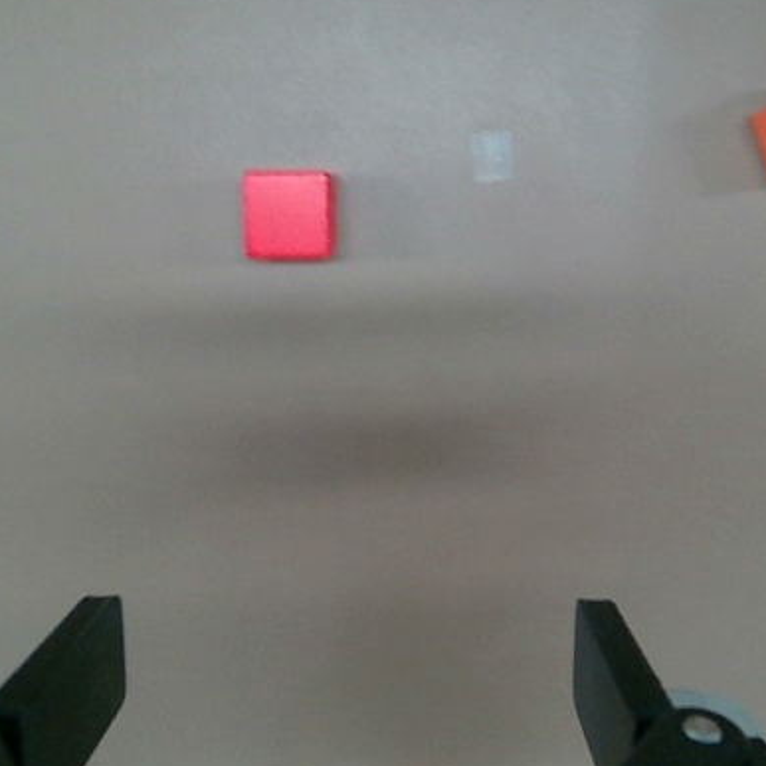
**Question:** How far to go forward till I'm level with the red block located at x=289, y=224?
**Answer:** approx. 11.1 inches

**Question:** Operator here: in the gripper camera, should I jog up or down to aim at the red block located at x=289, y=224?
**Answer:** up

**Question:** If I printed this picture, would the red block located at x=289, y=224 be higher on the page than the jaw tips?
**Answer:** yes

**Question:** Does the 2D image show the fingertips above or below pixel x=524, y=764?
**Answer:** above

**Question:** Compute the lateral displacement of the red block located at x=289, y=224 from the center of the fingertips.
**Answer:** 2.1 inches to the left

